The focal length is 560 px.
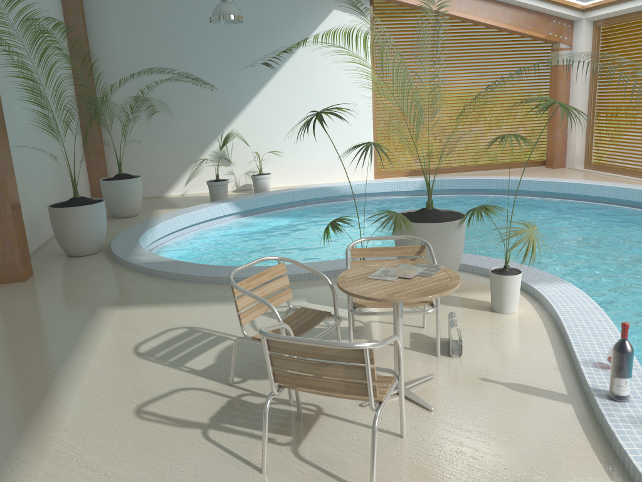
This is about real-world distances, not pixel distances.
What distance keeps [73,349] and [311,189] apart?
7059 mm

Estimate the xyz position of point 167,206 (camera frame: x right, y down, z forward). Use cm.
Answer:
(-278, -62, 1007)

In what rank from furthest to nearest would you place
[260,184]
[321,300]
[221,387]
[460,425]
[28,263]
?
[260,184] > [28,263] > [321,300] > [221,387] > [460,425]

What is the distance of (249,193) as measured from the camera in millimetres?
11071

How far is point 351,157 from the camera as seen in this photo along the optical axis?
1173 cm

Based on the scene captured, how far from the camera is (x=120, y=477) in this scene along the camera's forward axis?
2.71m

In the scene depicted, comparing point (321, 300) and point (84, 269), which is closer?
point (321, 300)

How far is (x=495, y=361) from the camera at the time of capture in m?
3.68

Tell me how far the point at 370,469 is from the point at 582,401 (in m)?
1.44

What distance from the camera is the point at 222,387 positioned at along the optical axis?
3517 mm

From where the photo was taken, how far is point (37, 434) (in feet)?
10.2

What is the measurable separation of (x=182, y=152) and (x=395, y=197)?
4359 mm

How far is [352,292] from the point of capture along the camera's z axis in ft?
9.78

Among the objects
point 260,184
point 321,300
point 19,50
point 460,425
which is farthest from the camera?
point 260,184

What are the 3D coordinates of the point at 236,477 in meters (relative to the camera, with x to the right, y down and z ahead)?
(-0.40, 1.13, 2.66)

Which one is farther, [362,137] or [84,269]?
[362,137]

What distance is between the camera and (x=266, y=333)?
250 cm

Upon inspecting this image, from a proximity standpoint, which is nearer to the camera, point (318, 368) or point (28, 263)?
point (318, 368)

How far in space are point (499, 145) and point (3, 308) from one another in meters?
15.8

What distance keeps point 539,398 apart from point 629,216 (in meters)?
6.57

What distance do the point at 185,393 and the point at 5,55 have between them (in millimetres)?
5593

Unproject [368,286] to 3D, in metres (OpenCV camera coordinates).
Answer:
(0.26, 0.25, 3.07)

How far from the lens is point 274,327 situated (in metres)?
2.75
